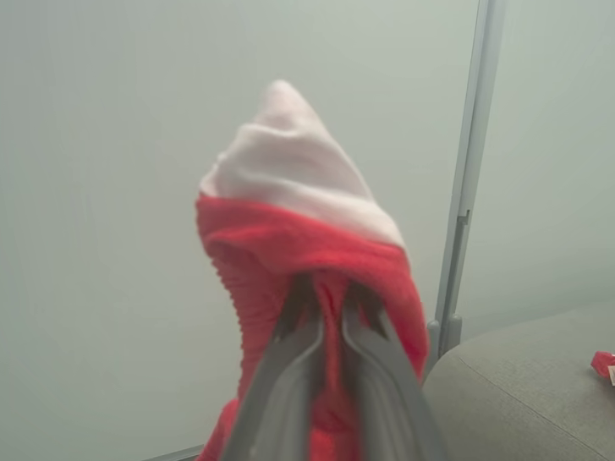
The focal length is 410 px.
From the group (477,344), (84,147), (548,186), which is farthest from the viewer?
(548,186)

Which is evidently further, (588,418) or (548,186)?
(548,186)

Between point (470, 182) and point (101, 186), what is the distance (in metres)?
0.729

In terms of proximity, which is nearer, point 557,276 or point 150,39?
point 150,39

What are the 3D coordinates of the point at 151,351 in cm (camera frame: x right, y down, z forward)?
(-25.9, 20.2, 69.7)

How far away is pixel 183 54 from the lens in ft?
2.018

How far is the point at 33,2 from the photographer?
20.90 inches

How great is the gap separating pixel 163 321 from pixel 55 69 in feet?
1.295

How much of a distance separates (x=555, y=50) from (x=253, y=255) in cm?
107.2

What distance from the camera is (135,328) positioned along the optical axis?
0.678 meters

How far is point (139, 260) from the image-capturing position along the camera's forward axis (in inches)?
25.80

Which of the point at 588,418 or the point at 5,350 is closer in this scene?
the point at 588,418

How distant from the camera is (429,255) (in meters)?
0.918

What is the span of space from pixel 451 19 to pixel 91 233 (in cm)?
73.8

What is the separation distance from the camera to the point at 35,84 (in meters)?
0.552

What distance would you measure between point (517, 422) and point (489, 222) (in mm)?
555

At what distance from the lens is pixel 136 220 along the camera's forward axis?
25.24 inches

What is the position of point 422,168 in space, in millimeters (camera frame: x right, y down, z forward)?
(240, -128, 848)

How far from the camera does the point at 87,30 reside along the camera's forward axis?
1.842 ft

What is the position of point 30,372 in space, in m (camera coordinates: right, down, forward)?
(-0.413, 0.213, 0.627)

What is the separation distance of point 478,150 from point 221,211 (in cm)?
92.0

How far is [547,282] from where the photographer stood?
110.7cm

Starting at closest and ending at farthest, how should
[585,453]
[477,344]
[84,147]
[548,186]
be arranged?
[585,453] < [84,147] < [477,344] < [548,186]
